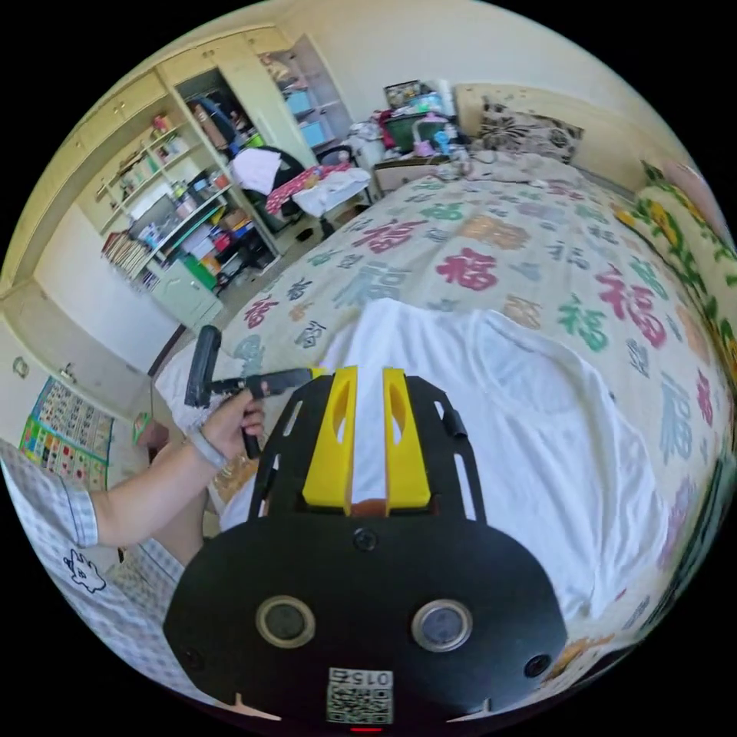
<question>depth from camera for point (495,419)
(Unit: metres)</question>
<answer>around 0.254 m</answer>
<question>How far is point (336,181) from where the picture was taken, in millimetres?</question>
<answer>around 945 mm</answer>
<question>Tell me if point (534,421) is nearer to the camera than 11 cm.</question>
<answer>no</answer>
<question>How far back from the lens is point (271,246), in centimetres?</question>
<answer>around 182.8 cm</answer>
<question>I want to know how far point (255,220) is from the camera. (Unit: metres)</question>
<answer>around 1.581 m</answer>
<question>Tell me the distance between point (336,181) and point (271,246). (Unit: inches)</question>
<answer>around 47.7 in</answer>
